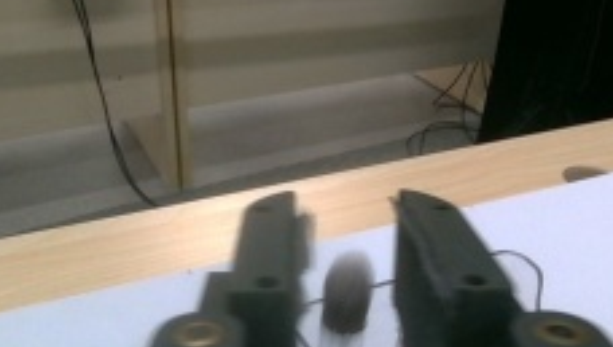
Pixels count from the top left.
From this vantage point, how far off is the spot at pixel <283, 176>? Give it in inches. about 68.0 in
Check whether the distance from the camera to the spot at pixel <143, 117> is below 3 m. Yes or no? yes
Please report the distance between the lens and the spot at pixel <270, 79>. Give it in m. about 1.588 m
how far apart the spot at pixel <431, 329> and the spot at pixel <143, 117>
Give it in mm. about 1481 mm
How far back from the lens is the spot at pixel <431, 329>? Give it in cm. about 8.5 cm
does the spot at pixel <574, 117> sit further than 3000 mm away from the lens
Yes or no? no
